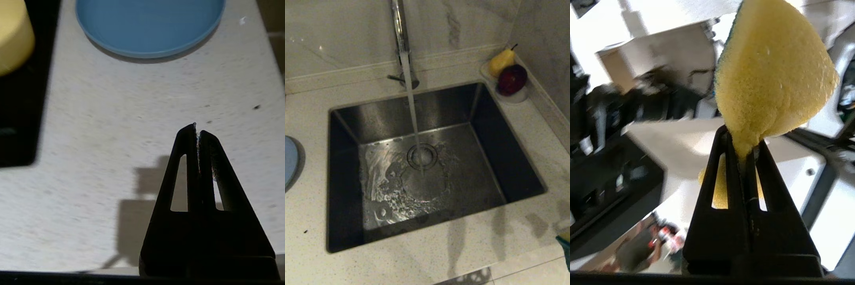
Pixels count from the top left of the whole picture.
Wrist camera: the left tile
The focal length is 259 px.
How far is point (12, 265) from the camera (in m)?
0.240
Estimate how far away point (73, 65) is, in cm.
33.0
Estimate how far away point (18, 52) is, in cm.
30.7
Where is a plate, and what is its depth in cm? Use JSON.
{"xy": [149, 23], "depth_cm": 35.4}
